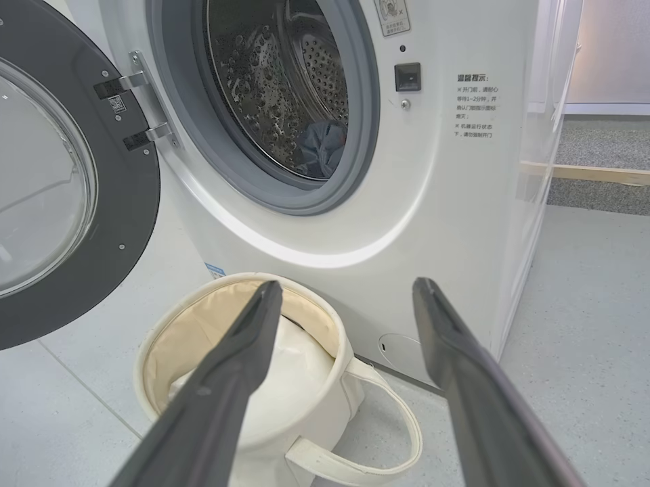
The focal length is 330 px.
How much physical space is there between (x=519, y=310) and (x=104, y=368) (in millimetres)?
898

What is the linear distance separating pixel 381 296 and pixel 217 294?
0.303m

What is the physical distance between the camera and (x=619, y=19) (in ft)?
2.748

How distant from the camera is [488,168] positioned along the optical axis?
27.4cm

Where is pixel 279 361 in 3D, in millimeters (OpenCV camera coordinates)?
(-73, 192, 547)

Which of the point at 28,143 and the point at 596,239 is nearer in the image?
the point at 28,143

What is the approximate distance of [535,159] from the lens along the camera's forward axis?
33.3cm

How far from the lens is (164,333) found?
20.99 inches

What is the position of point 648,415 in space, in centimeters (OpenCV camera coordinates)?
(48.4, 25.9, 45.0)

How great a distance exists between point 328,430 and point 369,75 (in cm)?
40.8

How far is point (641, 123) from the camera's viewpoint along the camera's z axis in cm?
88.7

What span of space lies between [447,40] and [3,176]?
53.9 centimetres

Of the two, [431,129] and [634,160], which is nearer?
[431,129]

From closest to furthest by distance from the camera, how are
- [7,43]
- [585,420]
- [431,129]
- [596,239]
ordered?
[431,129]
[7,43]
[585,420]
[596,239]

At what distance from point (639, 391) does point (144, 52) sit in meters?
0.905

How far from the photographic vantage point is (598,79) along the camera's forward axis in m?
0.947

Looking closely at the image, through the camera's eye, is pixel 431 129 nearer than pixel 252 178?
Yes

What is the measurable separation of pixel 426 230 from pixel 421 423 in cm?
34.5

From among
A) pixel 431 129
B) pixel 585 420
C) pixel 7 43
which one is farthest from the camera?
pixel 585 420

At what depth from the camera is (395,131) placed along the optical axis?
1.070 feet

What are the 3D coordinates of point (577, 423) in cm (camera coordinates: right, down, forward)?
(37.8, 27.1, 46.7)

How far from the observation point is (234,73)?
0.570 m

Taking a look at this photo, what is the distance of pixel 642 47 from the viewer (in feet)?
2.768
